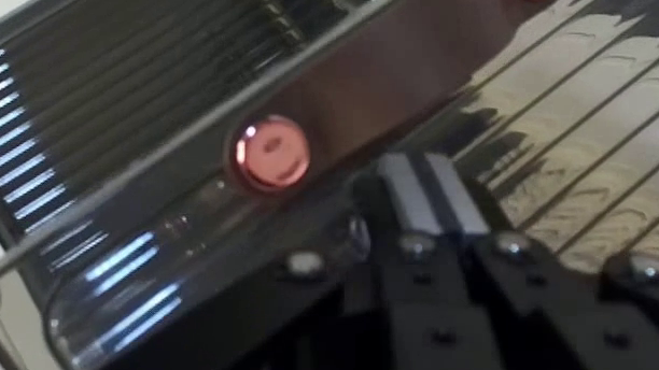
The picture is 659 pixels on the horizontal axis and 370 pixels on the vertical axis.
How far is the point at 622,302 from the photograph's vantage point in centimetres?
12.1

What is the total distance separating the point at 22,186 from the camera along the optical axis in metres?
0.35

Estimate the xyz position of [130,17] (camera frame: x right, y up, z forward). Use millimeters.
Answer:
(-108, 91, 419)

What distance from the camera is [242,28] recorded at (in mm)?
409

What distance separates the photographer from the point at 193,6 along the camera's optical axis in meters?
0.42

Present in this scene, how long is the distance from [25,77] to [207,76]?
9.7 centimetres

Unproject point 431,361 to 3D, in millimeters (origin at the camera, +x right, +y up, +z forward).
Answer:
(12, -21, 96)

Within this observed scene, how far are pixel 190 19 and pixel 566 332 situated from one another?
34.6 centimetres

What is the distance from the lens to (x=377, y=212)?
0.16 m

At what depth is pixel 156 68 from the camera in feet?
1.30

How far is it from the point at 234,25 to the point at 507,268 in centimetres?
30.9

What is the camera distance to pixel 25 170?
1.179 feet

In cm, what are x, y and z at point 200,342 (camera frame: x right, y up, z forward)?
(-1.7, -2.0, 10.3)

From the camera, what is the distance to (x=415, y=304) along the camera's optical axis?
11.0 cm

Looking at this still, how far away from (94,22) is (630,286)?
1.174 ft

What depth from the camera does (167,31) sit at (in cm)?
41.2
